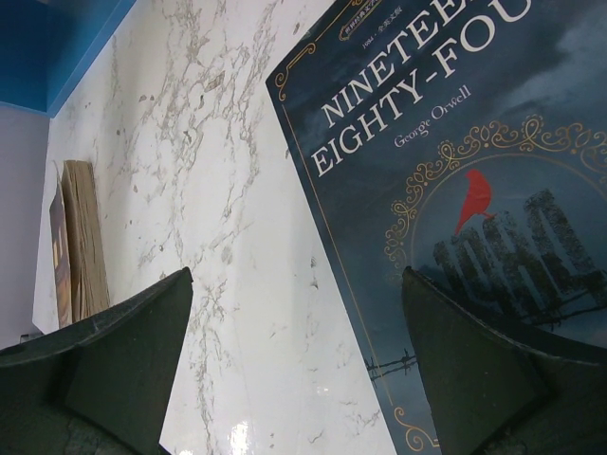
How far do the arm's fingertips sit from the navy book at pixel [443, 122]? (in millimetres) A rough figure will do. About 85 mm
